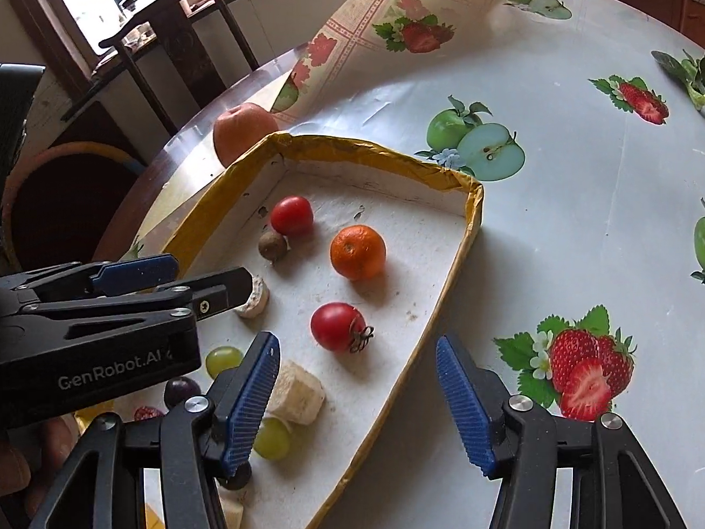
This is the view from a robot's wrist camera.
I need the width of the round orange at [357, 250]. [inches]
1.4in
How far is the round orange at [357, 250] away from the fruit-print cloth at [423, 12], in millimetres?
327mm
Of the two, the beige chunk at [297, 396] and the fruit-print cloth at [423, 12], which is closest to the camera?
the beige chunk
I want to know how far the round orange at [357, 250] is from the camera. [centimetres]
20.3cm
